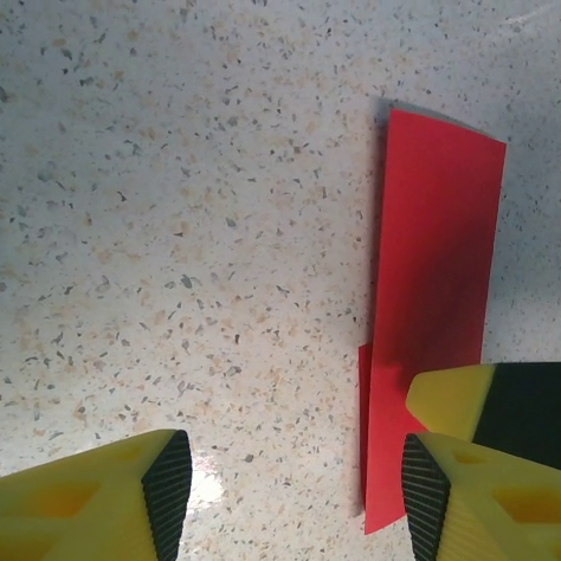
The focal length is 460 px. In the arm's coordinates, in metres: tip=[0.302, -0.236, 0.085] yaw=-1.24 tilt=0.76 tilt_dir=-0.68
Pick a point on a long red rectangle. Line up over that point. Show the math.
Long red rectangle: pixel (438, 237)
Spot straight below the gripper: (154, 369)
Offset right in the image ≈ 0.143 m
Offset up in the image ≈ 0.044 m
Image right, in the arm's axes = (cos(yaw), sin(yaw)) = (cos(-1.24), sin(-1.24)) = (0.325, -0.946)
Image up, in the arm's axes = (-sin(yaw), cos(yaw)) = (0.946, 0.325)
Move = offset right × image right + offset up × image up = 0.143 × (0.325, -0.946) + 0.044 × (0.946, 0.325) = (0.088, -0.121) m
New position = tip + move = (0.302, -0.236) + (0.088, -0.121) = (0.390, -0.357) m
Length of the move = √(0.088² + (-0.121)²) = 0.150 m
Lined up before the move (within 0.02 m)? 0.150 ≥ 0.02, so no
